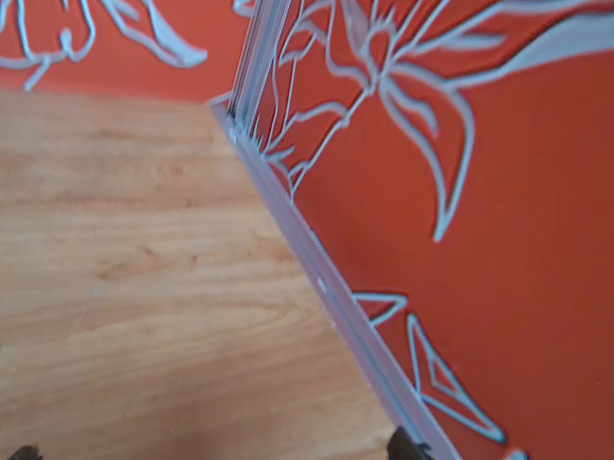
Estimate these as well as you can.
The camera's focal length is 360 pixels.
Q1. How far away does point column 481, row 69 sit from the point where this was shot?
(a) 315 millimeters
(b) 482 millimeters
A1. (a)

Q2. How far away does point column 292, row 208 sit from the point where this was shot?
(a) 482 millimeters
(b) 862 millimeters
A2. (a)

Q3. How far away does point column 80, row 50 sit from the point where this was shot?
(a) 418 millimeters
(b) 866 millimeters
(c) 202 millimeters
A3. (a)

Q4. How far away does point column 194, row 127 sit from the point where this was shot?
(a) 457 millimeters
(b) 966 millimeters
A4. (a)

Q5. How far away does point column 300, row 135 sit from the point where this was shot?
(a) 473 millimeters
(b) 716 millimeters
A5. (a)

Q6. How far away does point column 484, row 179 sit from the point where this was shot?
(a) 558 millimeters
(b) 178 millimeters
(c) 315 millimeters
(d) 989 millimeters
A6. (c)

